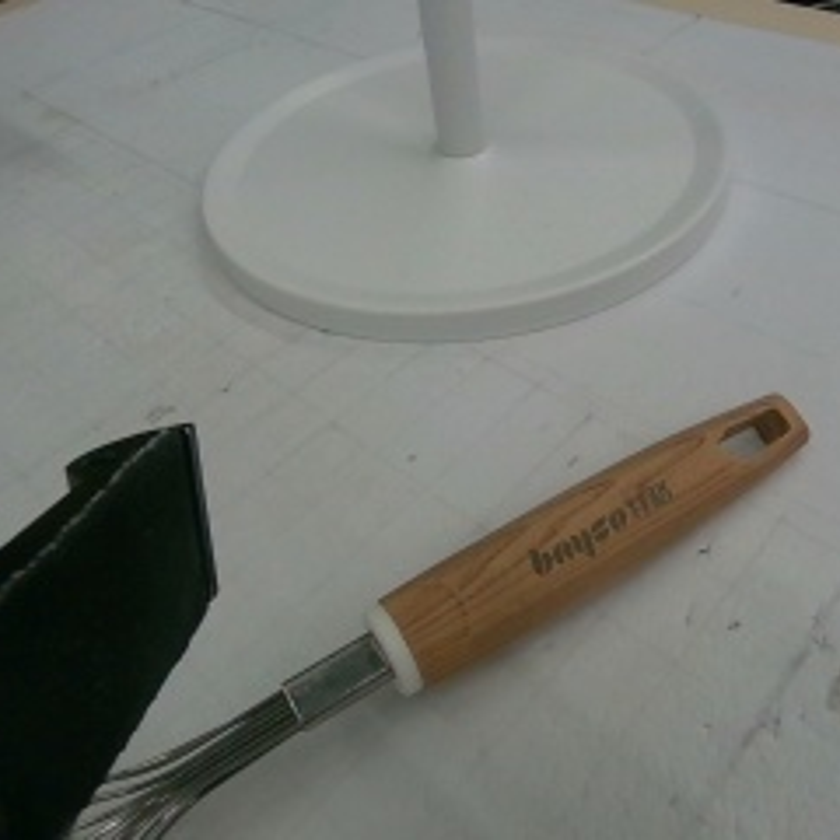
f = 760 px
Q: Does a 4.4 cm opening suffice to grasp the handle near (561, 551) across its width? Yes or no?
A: yes
